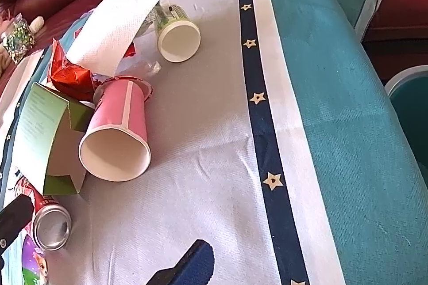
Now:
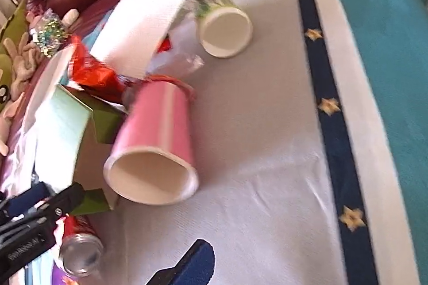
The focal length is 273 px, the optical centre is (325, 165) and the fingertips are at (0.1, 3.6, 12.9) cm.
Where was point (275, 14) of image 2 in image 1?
[221, 28]
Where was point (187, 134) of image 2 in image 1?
[144, 122]
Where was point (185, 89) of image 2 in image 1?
[144, 86]
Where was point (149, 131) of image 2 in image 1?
[115, 114]
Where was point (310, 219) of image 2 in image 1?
[241, 183]
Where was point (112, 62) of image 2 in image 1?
[86, 65]
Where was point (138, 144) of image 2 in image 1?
[106, 123]
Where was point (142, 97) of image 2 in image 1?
[110, 91]
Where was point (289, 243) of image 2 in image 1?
[224, 203]
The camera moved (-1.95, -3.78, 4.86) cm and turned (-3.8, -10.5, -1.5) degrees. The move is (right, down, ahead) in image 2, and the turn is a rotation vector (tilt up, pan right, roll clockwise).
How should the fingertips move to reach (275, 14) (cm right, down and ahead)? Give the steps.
Same point in image 1: (221, 28)
Lens distortion: too large to triangulate
Depth by eye ≈ 26.9 cm
Right of the camera ≈ -5.5 cm
Down from the camera ≈ -17.0 cm
Offset = (right, down, depth) − fingertips = (-5.5, -17.0, 26.9) − (0.1, 3.6, 12.9) = (-5.6, -20.6, 14.0) cm
Between the fingers? no
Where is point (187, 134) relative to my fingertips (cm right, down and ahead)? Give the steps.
Same point in image 1: (144, 122)
Lens distortion: too large to triangulate
Depth by eye ≈ 20.3 cm
Right of the camera ≈ -11.3 cm
Down from the camera ≈ -2.5 cm
Offset = (right, down, depth) − fingertips = (-11.3, -2.5, 20.3) − (0.1, 3.6, 12.9) = (-11.4, -6.1, 7.4) cm
Between the fingers? no
